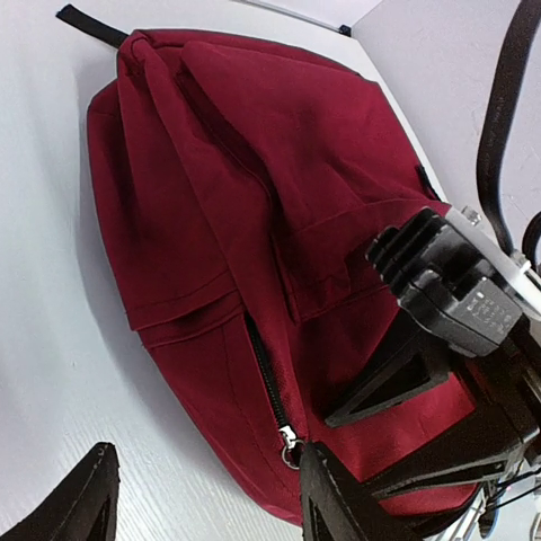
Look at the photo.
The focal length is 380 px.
L/R offset to the bag @ (x=224, y=192) from the tips? In cm, please. Return JSON. Count right as positive. Answer: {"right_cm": 0.4}
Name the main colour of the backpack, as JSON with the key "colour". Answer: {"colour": "dark red"}
Please estimate how far the bag @ (x=224, y=192) lies ahead of the gripper tips along its pointing axis. In cm, please. Return JSON. Answer: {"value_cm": 11.2}
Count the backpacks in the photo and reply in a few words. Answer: One backpack
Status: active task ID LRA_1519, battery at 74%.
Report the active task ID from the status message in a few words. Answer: LRA_1519
Find how much the bag @ (x=224, y=192) is above or below the end effector axis, per the wrist camera. In cm, please. Return JSON. Use signs: + is down. Answer: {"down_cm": -4.1}
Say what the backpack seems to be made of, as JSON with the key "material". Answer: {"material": "fabric"}
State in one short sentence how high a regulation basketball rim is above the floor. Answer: A regulation basketball rim is 10 feet (about 3.05 metres) above the floor.
